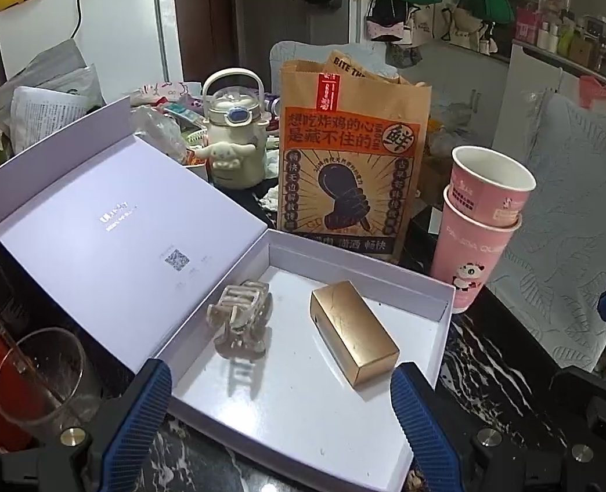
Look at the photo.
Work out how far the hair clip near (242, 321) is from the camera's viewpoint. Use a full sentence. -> From where the picture was taken, the hair clip near (242, 321) is about 30 cm away.
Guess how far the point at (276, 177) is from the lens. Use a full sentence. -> The point at (276, 177) is at a depth of 62 cm.
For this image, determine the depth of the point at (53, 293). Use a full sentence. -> The photo places the point at (53, 293) at a depth of 26 cm.
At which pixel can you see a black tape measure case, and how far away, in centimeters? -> I'd need a view that shows the black tape measure case, and this one doesn't.
